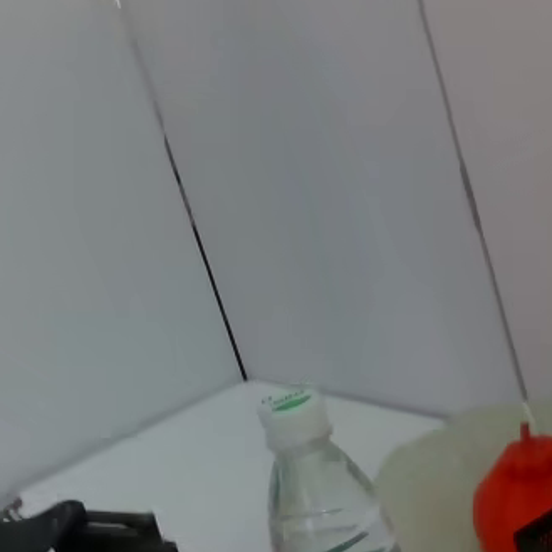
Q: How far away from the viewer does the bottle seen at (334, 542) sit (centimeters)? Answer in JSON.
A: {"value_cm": 47.2}
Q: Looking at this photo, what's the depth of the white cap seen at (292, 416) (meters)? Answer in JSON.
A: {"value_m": 0.470}
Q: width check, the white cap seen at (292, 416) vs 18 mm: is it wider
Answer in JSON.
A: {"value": true}
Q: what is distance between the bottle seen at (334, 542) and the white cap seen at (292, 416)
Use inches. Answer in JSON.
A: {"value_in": 2.4}
